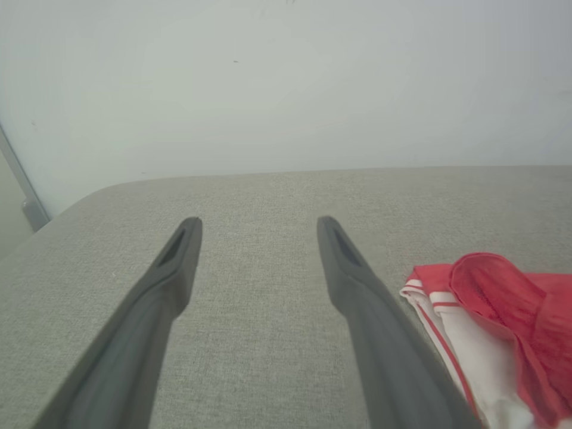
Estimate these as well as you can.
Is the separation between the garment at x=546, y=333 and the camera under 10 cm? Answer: No
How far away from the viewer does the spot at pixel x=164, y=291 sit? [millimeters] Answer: Its depth is about 76 mm.
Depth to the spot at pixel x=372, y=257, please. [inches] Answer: About 11.2 in from the camera.
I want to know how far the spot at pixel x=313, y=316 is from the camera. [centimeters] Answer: I'd estimate 23.7 cm.
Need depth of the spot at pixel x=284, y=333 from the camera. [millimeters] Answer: 227 mm from the camera.
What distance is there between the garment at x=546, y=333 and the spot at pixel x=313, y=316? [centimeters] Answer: About 14.6 cm apart.
